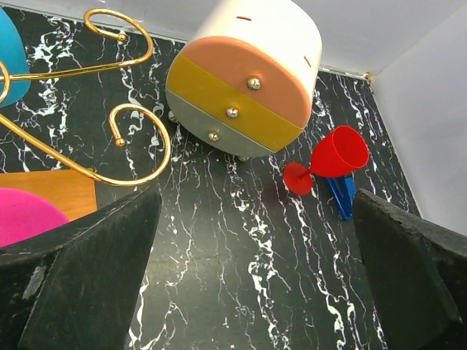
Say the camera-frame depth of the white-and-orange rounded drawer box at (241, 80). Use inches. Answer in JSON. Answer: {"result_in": 18.6}
